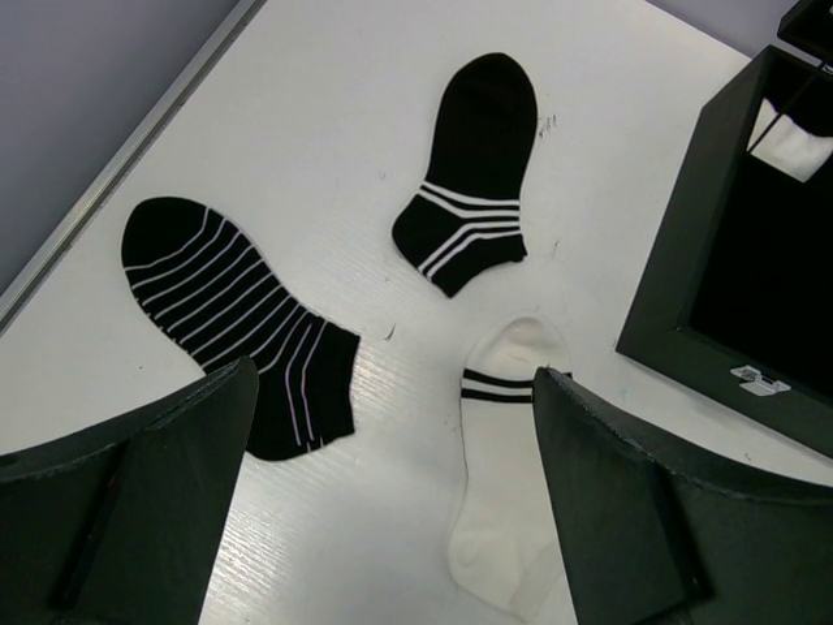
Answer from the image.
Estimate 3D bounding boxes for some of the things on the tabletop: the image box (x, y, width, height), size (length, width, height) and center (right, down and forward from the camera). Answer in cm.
- black striped sock: [392, 53, 146, 244]; [19.4, 9.4, 1.6]; [4.8, -10.8, 39.0] cm

